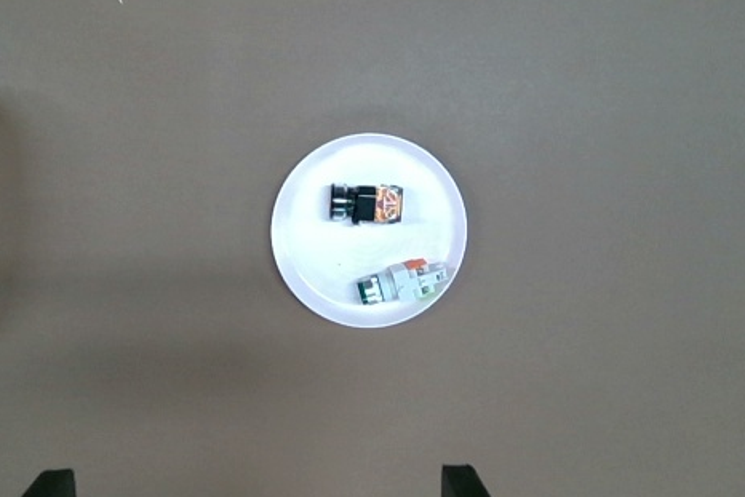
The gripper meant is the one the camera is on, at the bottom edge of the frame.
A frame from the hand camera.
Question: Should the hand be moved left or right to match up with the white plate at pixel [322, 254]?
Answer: right

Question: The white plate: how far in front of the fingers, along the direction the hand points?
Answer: approximately 17.5 inches

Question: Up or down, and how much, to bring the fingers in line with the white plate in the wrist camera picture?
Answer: 0.3 inches up

